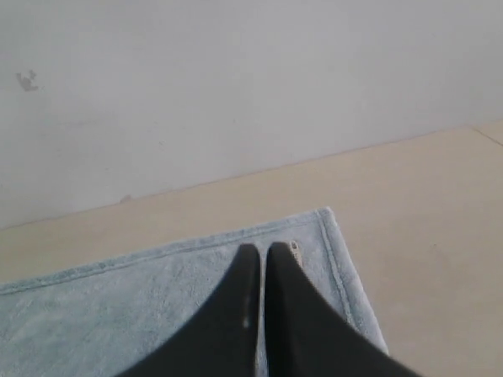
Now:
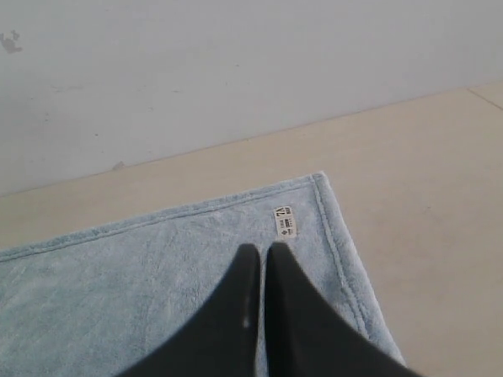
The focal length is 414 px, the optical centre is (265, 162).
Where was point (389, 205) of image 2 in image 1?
[395, 242]
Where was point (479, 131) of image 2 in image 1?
[483, 169]
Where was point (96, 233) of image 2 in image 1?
[102, 266]
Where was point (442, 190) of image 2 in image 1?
[448, 228]
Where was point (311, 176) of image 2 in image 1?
[317, 211]
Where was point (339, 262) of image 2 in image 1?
[346, 299]
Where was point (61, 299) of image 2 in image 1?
[66, 333]
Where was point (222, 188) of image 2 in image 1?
[228, 222]
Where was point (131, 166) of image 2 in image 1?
[139, 199]
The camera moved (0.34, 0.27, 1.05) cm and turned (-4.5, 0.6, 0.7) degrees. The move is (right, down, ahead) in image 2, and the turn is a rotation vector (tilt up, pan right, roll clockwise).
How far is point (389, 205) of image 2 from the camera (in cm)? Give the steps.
Match in image 1: (395, 242)
Lens distortion: small
Corrected for the turn = (395, 242) rotated by (4.5, -0.6, -0.7) degrees = (390, 207)
Disparity in y = 207 − 205 = 2 px, too small to triangulate
Depth ≈ 45.1 cm
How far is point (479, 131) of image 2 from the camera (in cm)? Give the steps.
Match in image 1: (483, 169)
Lens distortion: small
Corrected for the turn = (483, 169) rotated by (4.5, -0.6, -0.7) degrees = (478, 134)
Disparity in y = 134 − 131 = 3 px, too small to triangulate
Depth ≈ 54.4 cm
